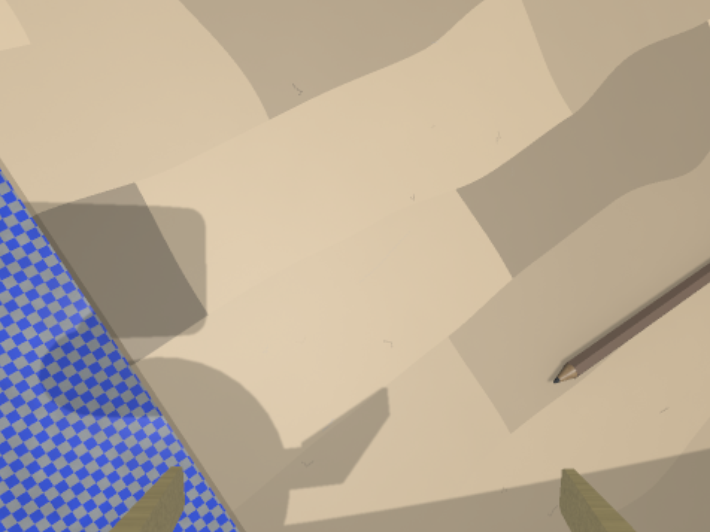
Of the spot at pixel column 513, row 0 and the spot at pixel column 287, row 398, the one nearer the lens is the spot at pixel column 287, row 398.
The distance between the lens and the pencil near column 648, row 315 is 27 centimeters.
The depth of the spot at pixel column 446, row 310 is 24 centimeters.
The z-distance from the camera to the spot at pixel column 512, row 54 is 26 centimeters.
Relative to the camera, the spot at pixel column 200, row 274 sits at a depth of 21 centimeters.
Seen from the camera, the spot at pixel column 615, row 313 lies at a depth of 27 centimeters.
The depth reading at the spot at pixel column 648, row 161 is 29 centimeters.
